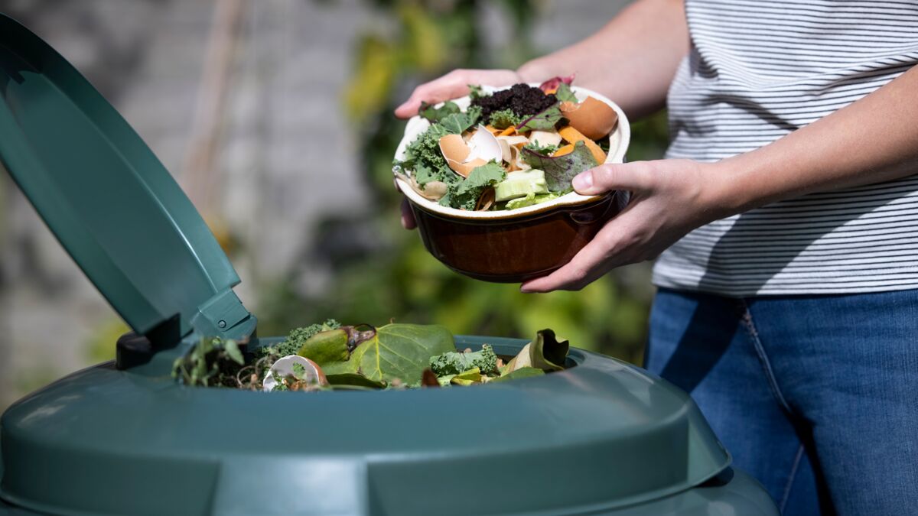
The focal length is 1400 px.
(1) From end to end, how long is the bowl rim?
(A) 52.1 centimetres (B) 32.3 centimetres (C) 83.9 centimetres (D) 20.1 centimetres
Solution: (D)
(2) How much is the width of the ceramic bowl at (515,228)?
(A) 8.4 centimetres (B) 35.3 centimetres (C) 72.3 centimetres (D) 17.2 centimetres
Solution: (D)
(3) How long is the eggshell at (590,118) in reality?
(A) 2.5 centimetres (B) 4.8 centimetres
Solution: (B)
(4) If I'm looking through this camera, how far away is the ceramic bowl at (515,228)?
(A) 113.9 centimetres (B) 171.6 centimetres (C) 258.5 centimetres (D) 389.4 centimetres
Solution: (A)
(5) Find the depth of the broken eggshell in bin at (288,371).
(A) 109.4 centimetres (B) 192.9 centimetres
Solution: (A)
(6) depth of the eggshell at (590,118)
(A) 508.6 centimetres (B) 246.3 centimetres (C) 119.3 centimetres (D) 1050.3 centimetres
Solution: (C)
